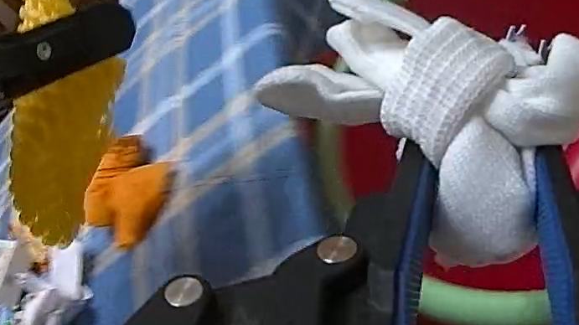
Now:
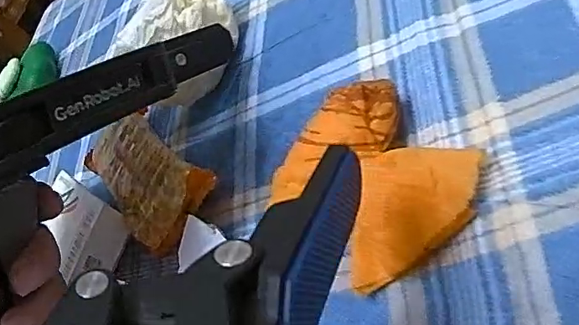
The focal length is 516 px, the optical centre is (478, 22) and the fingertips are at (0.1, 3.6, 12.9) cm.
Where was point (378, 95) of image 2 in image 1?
[128, 143]
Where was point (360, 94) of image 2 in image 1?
[119, 143]
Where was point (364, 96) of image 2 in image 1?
[121, 144]
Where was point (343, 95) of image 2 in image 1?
[112, 144]
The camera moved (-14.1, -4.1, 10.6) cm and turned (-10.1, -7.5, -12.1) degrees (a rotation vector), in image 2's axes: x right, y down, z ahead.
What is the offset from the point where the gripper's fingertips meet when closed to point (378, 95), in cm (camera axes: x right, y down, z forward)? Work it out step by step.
Same point in image 1: (128, 143)
Lens distortion: too large to triangulate
Depth by eye ≈ 17.0 cm
Right of the camera = (x − centre x) × depth ÷ focal length = (378 − 478) × 17.0 ÷ 516 = -3.3 cm
Down from the camera = (y − centre y) × depth ÷ focal length = (95 − 22) × 17.0 ÷ 516 = 2.4 cm
From the fingertips = (right, down, depth) − fingertips = (-3.3, 2.4, 17.0) − (0.1, 3.6, 12.9) = (-3.4, -1.2, 4.1) cm
Is that point where the fingertips would close? no
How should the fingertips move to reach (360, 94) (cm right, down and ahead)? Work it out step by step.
Same point in image 1: (119, 143)
Lens distortion: too large to triangulate
Depth by eye ≈ 16.7 cm
Right of the camera = (x − centre x) × depth ÷ focal length = (360 − 478) × 16.7 ÷ 516 = -3.8 cm
Down from the camera = (y − centre y) × depth ÷ focal length = (94 − 22) × 16.7 ÷ 516 = 2.3 cm
From the fingertips = (right, down, depth) − fingertips = (-3.8, 2.3, 16.7) − (0.1, 3.6, 12.9) = (-3.9, -1.3, 3.8) cm
Is that point where the fingertips would close? no
